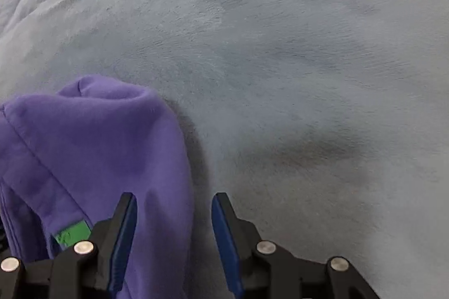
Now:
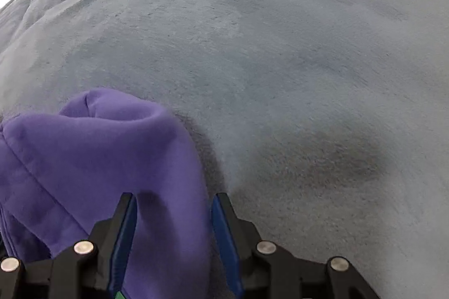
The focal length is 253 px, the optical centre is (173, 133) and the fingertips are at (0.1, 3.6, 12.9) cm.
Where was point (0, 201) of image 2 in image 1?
out of view
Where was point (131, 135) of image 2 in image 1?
[120, 111]
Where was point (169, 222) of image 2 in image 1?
[157, 204]
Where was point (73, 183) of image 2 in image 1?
[67, 155]
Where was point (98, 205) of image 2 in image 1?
[89, 177]
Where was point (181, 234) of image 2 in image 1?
[169, 218]
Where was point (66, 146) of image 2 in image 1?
[64, 122]
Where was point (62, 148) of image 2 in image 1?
[59, 124]
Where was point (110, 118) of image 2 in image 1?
[104, 97]
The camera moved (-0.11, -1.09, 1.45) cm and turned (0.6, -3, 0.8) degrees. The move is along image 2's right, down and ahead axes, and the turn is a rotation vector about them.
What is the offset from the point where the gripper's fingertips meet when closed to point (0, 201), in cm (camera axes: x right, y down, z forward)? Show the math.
Match in image 1: out of view, so can't triangulate
Estimated depth ≈ 11.9 cm
Right of the camera ≈ -10.2 cm
Down from the camera ≈ 3.9 cm
Offset = (right, down, depth) − fingertips = (-10.2, 3.9, 11.9) − (0.1, 3.6, 12.9) = (-10.3, 0.3, -1.0) cm
If I closed now, would that point be between the fingertips? no
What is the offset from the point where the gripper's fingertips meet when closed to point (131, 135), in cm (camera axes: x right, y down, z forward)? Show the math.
Match in image 1: (120, 111)
Lens distortion: small
With the camera's turn undone = (120, 111) rotated by (-0.6, 3, -0.8) degrees = (133, 115)
Disparity in y = 115 − 135 = -20 px
Pixels from centre = 115 − 133 = -18 px
Depth = (focal length × move down − pixels from centre × move ahead) / disparity = (253 × (-1.09) − (-18) × 1.45) / (-20) = (-275.77 − (-26.1)) / (-20) = -249.67 / (-20) = 12.5 cm
Right of the camera = (x − centre x) × depth / focal length = (131 − 173) × 12.5 / 253 = -2.1 cm
Down from the camera = (y − centre y) × depth / focal length = (135 − 133) × 12.5 / 253 = 0.1 cm
Offset = (right, down, depth) − fingertips = (-2.1, 0.1, 12.5) − (0.1, 3.6, 12.9) = (-2.2, -3.5, -0.4) cm
If I closed now, would that point be between the fingertips? no
